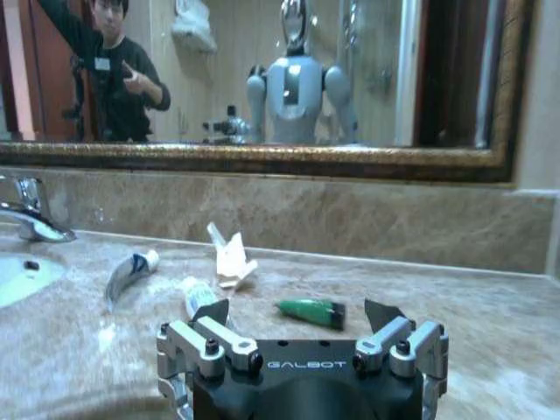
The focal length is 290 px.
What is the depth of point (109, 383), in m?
0.29
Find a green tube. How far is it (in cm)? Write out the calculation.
Pixel: (311, 308)
Endpoints: (279, 301), (345, 318)
Size in the image = √((345 - 279)² + (318 - 301)²) = 68 px
Physical size ≈ 9.4 cm
Distance from the camera = focal length × physical size / size in the image = 290 × 9.4 / 68 = 40.1 cm
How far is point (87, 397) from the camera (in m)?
0.28
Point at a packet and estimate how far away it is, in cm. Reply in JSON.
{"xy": [230, 259], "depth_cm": 54.0}
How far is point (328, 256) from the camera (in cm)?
62.1
